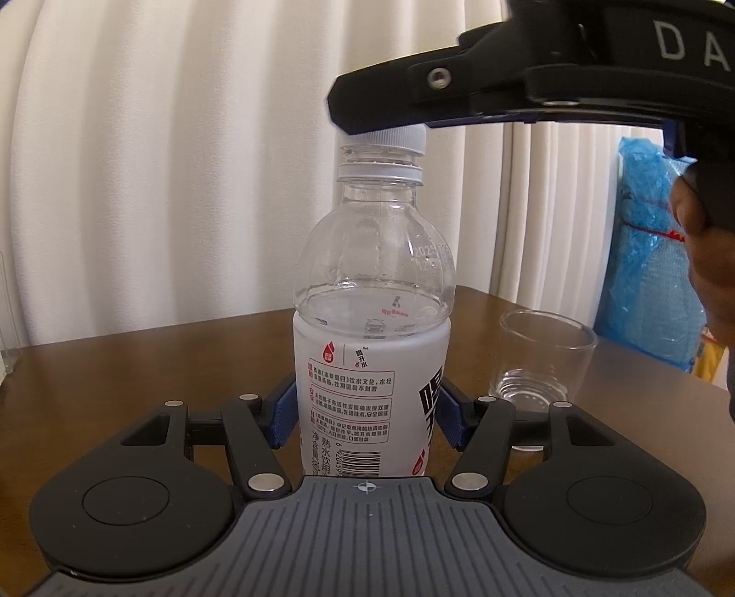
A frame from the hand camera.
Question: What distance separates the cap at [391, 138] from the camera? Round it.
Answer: around 10 cm

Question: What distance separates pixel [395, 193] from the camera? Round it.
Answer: around 11 cm

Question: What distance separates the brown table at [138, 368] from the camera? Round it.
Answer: around 29 cm

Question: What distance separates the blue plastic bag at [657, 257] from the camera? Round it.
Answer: around 90 cm

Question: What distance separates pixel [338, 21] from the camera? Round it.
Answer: around 40 cm

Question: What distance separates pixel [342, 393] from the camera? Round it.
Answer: around 11 cm

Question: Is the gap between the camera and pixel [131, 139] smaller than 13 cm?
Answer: no

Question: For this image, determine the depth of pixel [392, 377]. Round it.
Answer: around 11 cm

